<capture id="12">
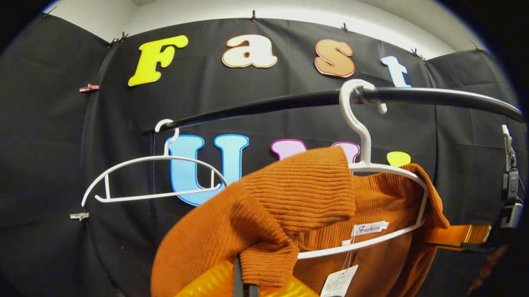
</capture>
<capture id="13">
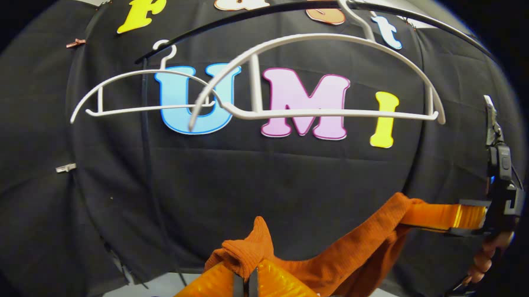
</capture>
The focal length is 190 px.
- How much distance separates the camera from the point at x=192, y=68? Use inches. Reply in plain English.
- 24.9 inches from the camera.
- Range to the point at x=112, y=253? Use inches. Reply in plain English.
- It's 25.1 inches away.
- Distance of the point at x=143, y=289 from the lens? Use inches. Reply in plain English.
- About 27.0 inches from the camera.
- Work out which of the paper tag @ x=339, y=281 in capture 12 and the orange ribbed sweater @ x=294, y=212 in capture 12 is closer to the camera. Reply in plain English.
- The orange ribbed sweater is the nearer one.
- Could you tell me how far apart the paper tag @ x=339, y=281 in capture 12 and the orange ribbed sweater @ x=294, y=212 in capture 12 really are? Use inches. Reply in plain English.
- Somewhere around 6.4 inches.
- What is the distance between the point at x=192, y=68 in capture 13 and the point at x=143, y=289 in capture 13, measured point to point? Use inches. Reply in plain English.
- Roughly 58.3 inches.
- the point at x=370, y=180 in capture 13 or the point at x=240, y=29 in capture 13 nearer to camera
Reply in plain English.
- The point at x=240, y=29 in capture 13.
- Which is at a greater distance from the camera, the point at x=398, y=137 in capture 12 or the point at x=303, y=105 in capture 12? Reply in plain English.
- The farther one is the point at x=398, y=137 in capture 12.
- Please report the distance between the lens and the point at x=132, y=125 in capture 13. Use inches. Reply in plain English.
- It's 24.6 inches away.
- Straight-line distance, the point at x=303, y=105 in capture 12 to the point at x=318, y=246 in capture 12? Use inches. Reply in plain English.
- roughly 6.8 inches
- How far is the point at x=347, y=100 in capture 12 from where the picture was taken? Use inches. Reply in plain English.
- About 6.0 inches.
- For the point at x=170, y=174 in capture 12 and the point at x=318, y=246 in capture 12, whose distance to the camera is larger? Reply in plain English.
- The point at x=170, y=174 in capture 12, I'd say.
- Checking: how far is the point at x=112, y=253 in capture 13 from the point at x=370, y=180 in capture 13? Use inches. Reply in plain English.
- roughly 57.3 inches
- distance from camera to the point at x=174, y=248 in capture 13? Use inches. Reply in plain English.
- It's about 30.6 inches away.
